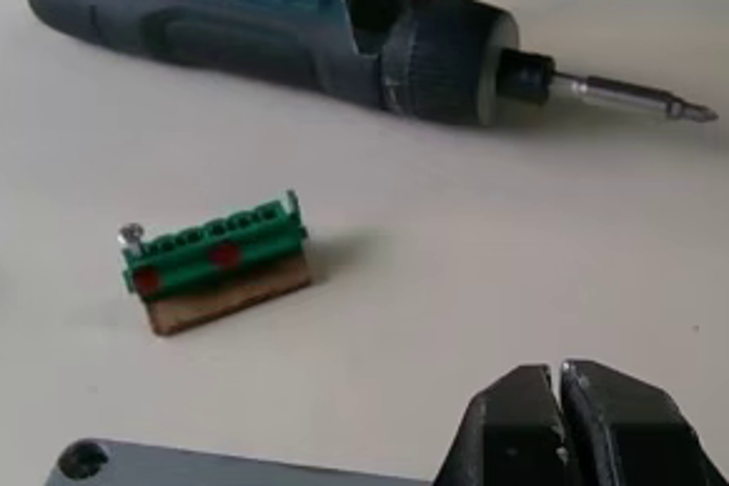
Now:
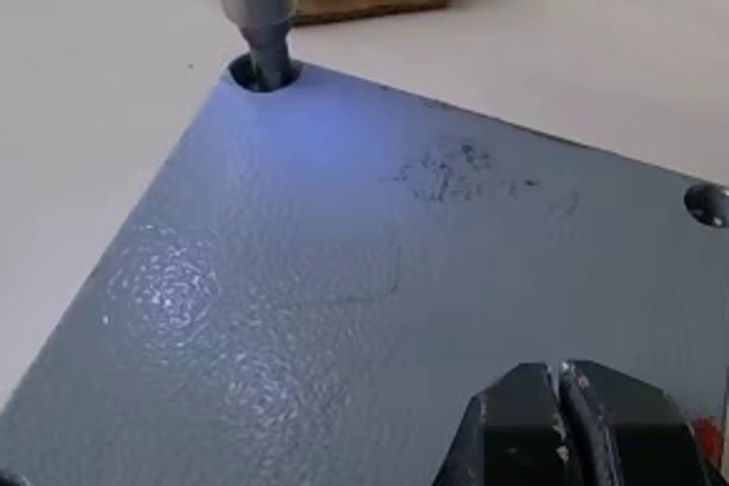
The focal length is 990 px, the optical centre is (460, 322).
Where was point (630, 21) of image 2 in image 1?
[474, 262]
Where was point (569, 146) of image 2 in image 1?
[341, 474]
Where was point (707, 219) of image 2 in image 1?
out of view
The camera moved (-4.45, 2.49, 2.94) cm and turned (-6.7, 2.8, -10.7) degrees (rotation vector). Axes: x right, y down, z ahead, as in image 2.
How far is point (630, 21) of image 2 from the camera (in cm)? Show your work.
Same point in image 1: (474, 262)
Lens distortion: small
With the camera's turn undone = (474, 262) rotated by (6.7, -2.8, 10.7) degrees = (448, 144)
Shift in x = 448 - 630 = -182 px
Pixels from centre = 448 - 460 = -12 px
Depth = (focal length · move right - pixels from centre · move ahead) / shift = (990 · (-4.45) - (-12) · 2.94) / (-182) = (-4405.5 - (-35.28)) / (-182) = -4370.22 / (-182) = 24.0 cm
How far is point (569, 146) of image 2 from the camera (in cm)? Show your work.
Same point in image 1: (341, 474)
Lens distortion: small
With the camera's turn undone = (341, 474) rotated by (6.7, -2.8, 10.7) degrees = (278, 329)
Shift in x = 278 - 569 = -291 px
Pixels from centre = 278 - 460 = -182 px
Depth = (focal length · move right - pixels from centre · move ahead) / shift = (990 · (-4.45) - (-182) · 2.94) / (-291) = (-4405.5 - (-535.08)) / (-291) = -3870.42 / (-291) = 13.3 cm
